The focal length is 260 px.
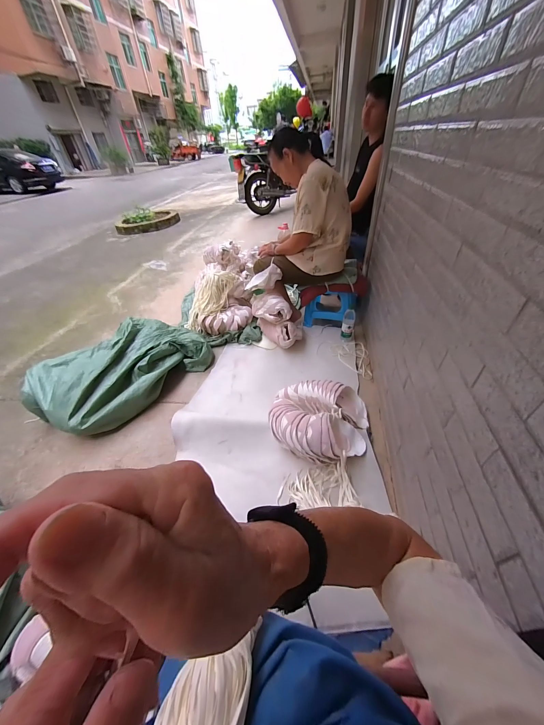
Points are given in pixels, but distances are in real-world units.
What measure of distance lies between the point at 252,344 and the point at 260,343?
49mm

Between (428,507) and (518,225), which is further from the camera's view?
(428,507)

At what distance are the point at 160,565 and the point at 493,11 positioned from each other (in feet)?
3.162

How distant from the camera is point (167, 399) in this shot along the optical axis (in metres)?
1.330

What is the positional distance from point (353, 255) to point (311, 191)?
3.446ft

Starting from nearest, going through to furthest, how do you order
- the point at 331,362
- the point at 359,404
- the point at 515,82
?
1. the point at 515,82
2. the point at 359,404
3. the point at 331,362

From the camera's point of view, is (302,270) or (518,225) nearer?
(518,225)

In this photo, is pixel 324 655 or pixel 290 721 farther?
pixel 324 655

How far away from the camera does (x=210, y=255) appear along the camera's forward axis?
2.136 meters

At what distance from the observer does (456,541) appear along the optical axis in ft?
1.671

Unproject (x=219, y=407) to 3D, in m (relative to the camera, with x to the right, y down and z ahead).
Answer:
(-0.241, 0.208, 1.196)

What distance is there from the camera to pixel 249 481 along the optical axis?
3.208ft

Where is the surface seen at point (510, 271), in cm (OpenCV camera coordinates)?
(37.3, -14.3, 40.7)

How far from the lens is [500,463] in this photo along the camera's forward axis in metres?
0.403

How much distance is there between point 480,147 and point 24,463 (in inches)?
75.45

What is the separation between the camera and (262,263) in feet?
4.995

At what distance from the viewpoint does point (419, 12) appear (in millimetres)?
953

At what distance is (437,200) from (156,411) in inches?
52.49

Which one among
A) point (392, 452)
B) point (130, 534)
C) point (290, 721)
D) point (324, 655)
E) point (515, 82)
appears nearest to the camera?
point (130, 534)

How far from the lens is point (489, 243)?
18.36 inches

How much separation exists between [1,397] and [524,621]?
227.1cm

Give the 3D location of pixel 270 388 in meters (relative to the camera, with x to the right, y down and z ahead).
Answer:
(-0.008, 0.133, 1.330)

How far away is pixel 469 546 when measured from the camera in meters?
0.465
